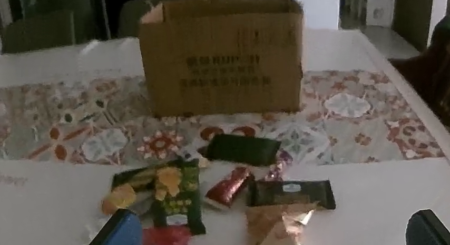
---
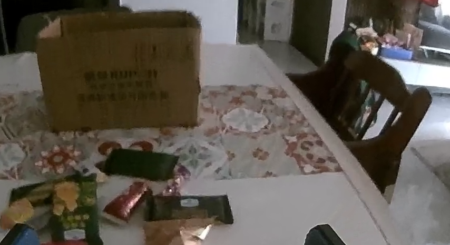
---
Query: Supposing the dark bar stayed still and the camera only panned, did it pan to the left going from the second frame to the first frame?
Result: yes
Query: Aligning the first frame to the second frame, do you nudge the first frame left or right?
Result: left
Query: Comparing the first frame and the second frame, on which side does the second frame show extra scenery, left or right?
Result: right
